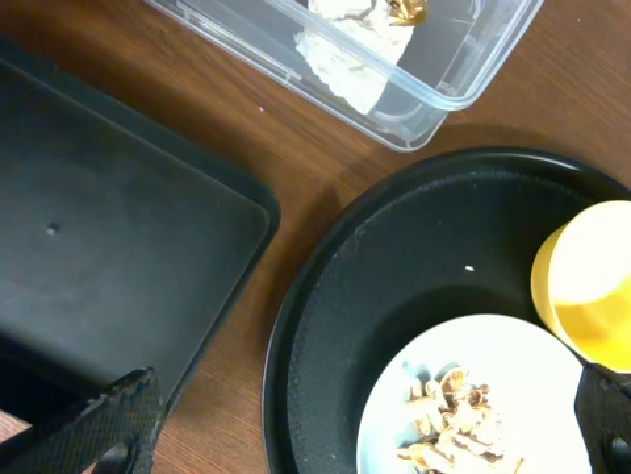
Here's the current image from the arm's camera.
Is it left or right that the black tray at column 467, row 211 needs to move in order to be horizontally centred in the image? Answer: Left.
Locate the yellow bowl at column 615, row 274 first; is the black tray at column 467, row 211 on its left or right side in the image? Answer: Left.
